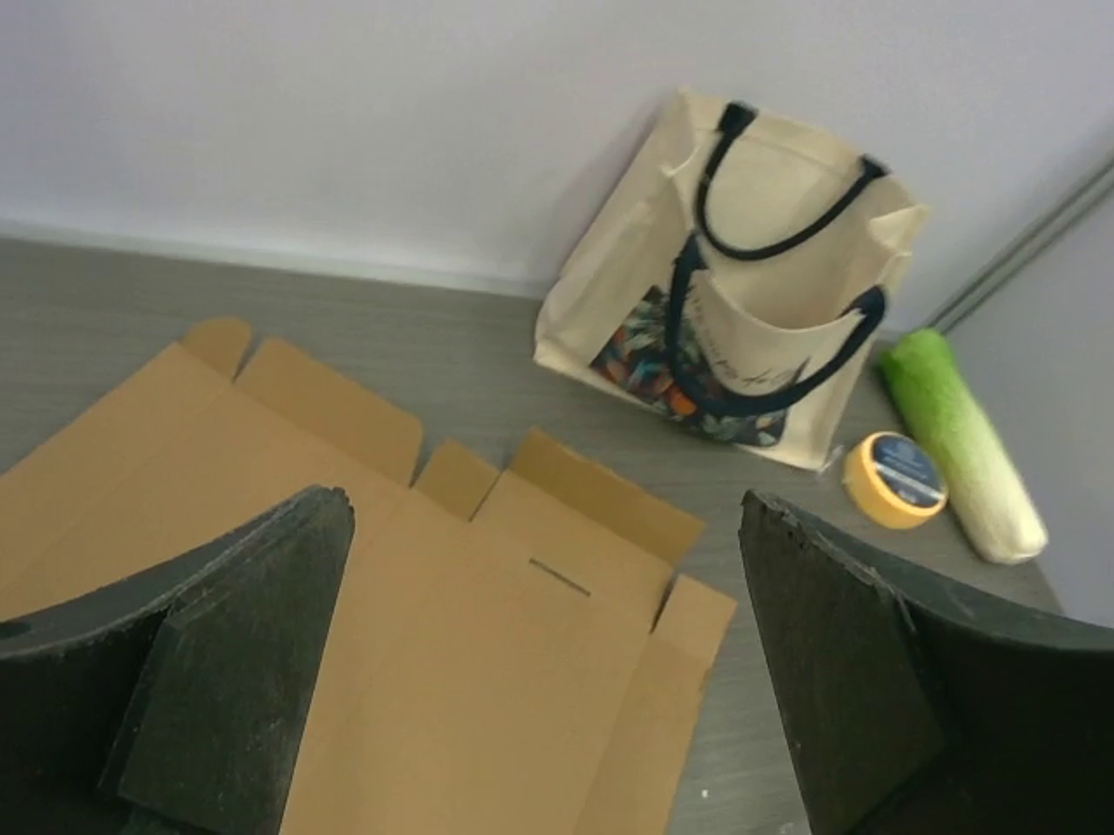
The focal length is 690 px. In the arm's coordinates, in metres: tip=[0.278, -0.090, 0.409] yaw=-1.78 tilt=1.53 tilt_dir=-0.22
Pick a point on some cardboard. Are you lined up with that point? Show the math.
Cardboard: at (519, 653)
Going straight down, the gripper lands at: (362, 796)
Gap right in the picture ≈ 0.104 m
Gap up in the picture ≈ 0.105 m
Picture right, in the arm's axes = (cos(yaw), sin(yaw)) = (cos(-1.78), sin(-1.78)) = (-0.208, -0.978)
Picture up, in the arm's axes = (-sin(yaw), cos(yaw)) = (0.978, -0.208)
Move = gap right · picture right + gap up · picture up = 0.104 · (-0.208, -0.978) + 0.105 · (0.978, -0.208) = (0.081, -0.124) m
New position = tip + move = (0.278, -0.090) + (0.081, -0.124) = (0.359, -0.214) m
Length of the move = √(0.081² + (-0.124)²) = 0.148 m
Lined up (within 0.02 m)? 0.148 ≥ 0.02, so no
